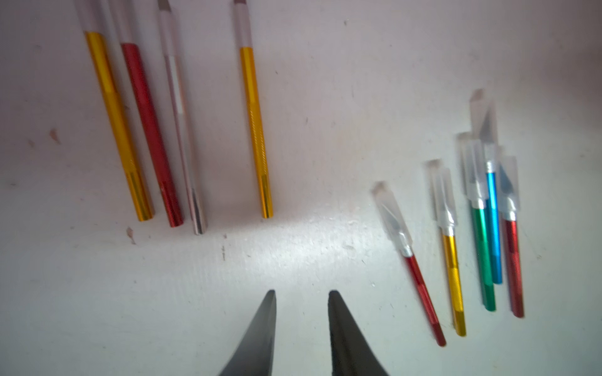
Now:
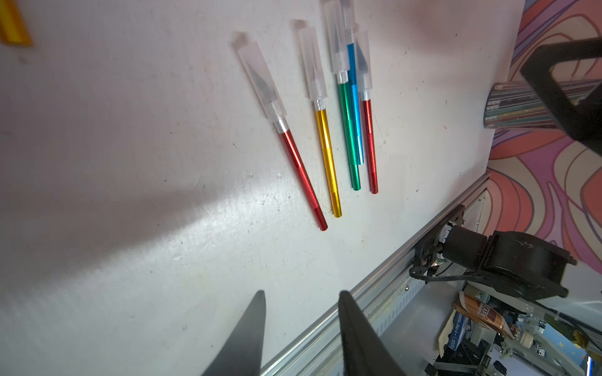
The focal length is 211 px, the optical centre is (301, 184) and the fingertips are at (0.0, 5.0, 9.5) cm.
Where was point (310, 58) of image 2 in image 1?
[441, 192]
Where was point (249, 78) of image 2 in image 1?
[382, 213]
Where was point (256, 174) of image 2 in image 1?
[377, 284]
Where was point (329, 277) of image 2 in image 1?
out of view
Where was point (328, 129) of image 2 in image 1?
[456, 252]
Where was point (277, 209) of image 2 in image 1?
[392, 315]
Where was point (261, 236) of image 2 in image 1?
[374, 336]
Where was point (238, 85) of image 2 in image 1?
[372, 219]
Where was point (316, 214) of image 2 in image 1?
[434, 328]
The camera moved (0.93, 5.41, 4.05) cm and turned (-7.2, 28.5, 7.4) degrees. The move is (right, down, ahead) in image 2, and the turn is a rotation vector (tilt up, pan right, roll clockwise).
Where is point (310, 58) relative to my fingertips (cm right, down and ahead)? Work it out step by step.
Match in image 1: (441, 192)
Lens distortion: small, but non-square pixels can throw off triangulation
Depth by eye ≈ 13.8 cm
Right of the camera ≈ 0.6 cm
Down from the camera ≈ -7.8 cm
Offset = (right, down, depth) - fingertips = (0.6, -7.8, 13.8) - (0.0, 5.0, 9.5) = (0.6, -12.8, 4.3) cm
Between the fingers? no
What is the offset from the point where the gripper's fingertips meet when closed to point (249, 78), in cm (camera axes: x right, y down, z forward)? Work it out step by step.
Match in image 1: (382, 213)
Lens distortion: small, but non-square pixels can throw off triangulation
Depth by eye ≈ 12.3 cm
Right of the camera ≈ -3.0 cm
Down from the camera ≈ -5.8 cm
Offset = (right, down, depth) - fingertips = (-3.0, -5.8, 12.3) - (0.0, 5.0, 9.5) = (-3.0, -10.8, 2.8) cm
Between the fingers? no
